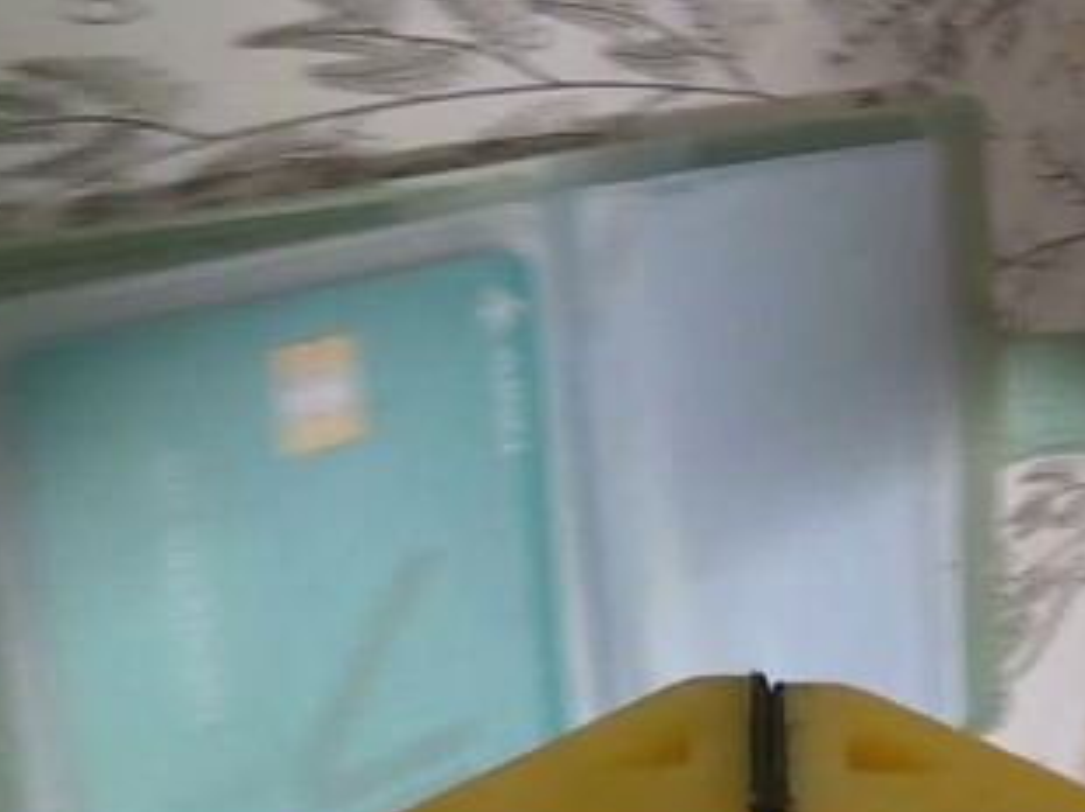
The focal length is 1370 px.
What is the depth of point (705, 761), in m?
0.08
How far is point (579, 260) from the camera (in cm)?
15.8
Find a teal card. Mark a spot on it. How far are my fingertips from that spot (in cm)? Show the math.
Where the fingertips would meet: pixel (766, 749), depth ≈ 9.4 cm
Teal card: pixel (274, 526), depth ≈ 13.4 cm
Ahead = object depth − fingertip depth = 13.4 − 9.4 = 4.0 cm
Right of the fingertips ≈ -4.8 cm
Down from the fingertips ≈ -0.7 cm
Distance = √(ahead² + right² + down²) = √(4.0² + (-4.8)² + (-0.7)²) = 6.3 cm
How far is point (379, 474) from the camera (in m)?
0.14
